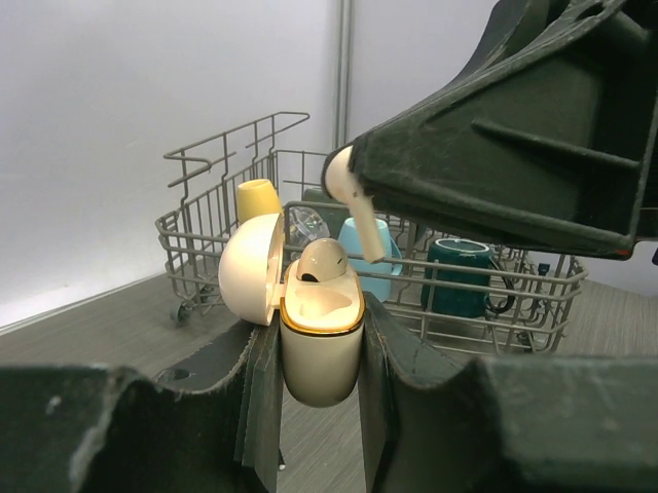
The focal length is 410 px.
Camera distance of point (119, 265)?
677 mm
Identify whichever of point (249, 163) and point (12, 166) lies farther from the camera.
Point (249, 163)
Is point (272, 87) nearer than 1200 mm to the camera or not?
Yes
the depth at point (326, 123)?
984 mm
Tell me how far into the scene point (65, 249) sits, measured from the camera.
603 mm
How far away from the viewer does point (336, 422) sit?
414 mm
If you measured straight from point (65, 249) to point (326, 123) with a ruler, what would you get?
625 mm
